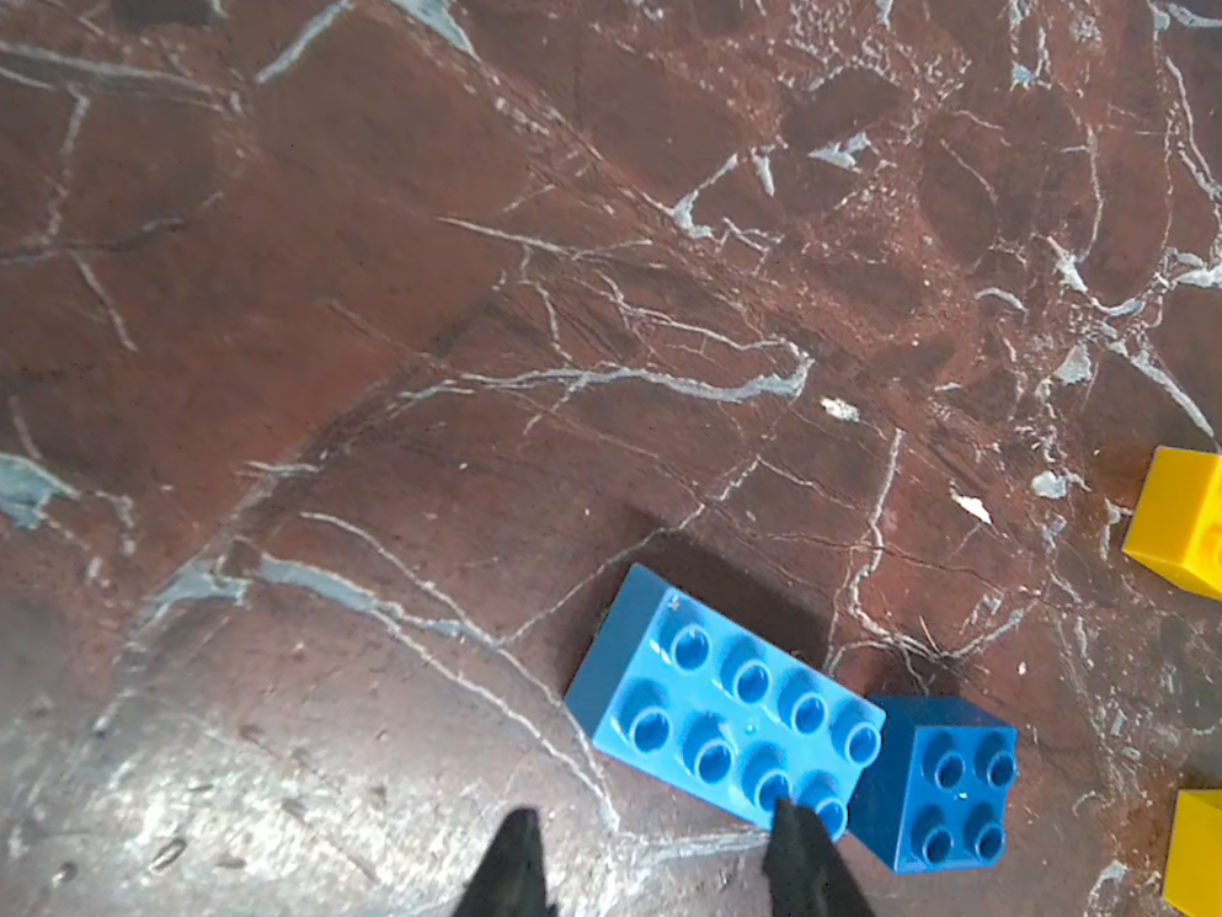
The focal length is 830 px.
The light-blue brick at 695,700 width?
Side to side, the width of the light-blue brick at 695,700 is about 32 mm.

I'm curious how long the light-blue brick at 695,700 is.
The actual length of the light-blue brick at 695,700 is close to 66 mm.

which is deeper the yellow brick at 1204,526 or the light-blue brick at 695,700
Between the yellow brick at 1204,526 and the light-blue brick at 695,700, the object deeper in the scene is the yellow brick.

